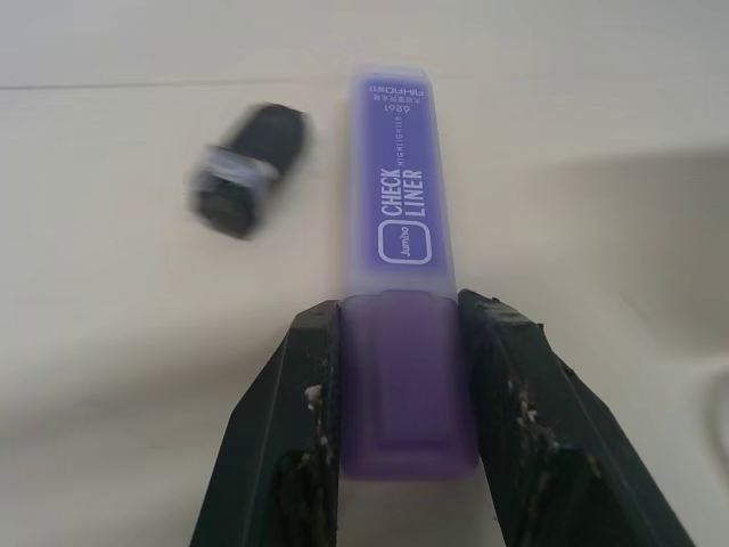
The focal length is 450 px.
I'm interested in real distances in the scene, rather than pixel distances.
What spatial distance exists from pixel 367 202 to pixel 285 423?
0.059 meters

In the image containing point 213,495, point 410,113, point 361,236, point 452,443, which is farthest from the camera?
point 410,113

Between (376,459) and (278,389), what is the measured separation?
0.023m

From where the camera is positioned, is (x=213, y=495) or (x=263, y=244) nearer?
(x=213, y=495)

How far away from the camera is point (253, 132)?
12.4 centimetres

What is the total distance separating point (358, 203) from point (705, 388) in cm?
9.6

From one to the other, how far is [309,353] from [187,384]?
0.040 metres

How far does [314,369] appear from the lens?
0.223 feet

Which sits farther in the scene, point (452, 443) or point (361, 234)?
point (361, 234)

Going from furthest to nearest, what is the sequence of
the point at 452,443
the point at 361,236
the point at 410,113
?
the point at 410,113 → the point at 361,236 → the point at 452,443

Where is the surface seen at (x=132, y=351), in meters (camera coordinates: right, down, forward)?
(-0.051, 0.017, 0.099)

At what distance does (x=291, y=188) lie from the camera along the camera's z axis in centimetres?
13.3

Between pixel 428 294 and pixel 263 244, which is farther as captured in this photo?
pixel 263 244

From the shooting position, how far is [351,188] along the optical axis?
11.0cm

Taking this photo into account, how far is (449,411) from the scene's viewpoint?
0.254 ft

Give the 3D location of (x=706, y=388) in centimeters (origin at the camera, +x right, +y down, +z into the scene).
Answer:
(8.4, 2.8, 10.9)

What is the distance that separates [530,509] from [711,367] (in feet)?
0.271

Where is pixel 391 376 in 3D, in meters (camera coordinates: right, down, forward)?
(0.005, 0.018, 0.080)

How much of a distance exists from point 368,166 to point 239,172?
3.3 centimetres

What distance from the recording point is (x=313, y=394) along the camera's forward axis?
0.063 m

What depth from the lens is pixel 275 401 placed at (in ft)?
0.206

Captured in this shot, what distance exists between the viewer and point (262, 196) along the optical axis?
0.118 meters

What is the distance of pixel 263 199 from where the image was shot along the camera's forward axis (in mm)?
119
